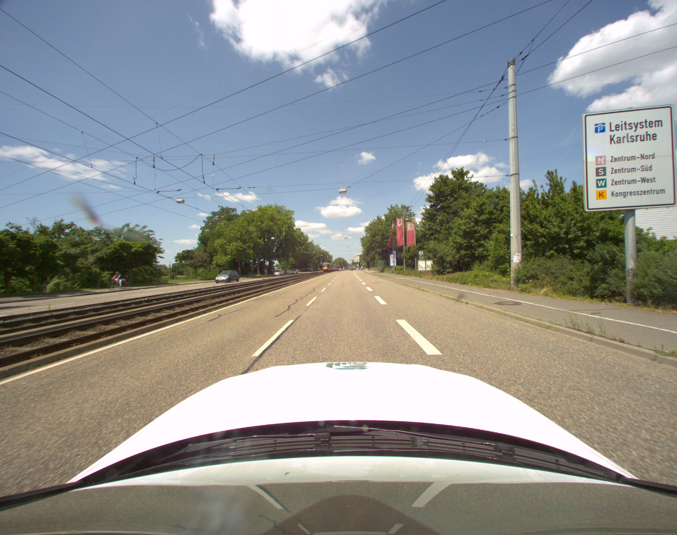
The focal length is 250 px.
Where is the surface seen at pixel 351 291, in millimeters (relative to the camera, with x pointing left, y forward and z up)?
(-495, 15457, -1546)

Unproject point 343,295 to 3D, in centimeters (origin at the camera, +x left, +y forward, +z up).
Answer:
(-1, 1363, -156)

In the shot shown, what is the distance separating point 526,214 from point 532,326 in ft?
50.8

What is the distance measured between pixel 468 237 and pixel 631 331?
802 inches

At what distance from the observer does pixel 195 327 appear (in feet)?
22.0

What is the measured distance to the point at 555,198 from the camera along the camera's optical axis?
16578mm

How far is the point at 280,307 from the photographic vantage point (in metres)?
9.85

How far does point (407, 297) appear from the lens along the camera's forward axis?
40.0 feet

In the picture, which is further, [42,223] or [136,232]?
[136,232]

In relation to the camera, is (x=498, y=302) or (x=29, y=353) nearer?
(x=29, y=353)

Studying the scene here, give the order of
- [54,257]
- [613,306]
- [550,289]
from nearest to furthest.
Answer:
[613,306] < [550,289] < [54,257]

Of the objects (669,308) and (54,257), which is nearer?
(669,308)

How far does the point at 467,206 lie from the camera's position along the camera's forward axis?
100ft

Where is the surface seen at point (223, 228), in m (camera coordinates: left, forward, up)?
(22.96, 48.47, 7.08)

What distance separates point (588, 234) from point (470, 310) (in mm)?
12210

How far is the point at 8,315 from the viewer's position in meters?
9.58

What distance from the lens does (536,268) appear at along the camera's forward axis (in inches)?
464

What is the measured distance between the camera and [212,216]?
188 feet

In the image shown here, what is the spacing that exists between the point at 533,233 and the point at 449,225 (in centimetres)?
1544

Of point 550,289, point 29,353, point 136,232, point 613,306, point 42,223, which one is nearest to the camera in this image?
point 29,353

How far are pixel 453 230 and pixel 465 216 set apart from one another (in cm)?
201

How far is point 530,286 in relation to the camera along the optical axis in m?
11.4

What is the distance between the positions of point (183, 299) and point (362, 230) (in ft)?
157
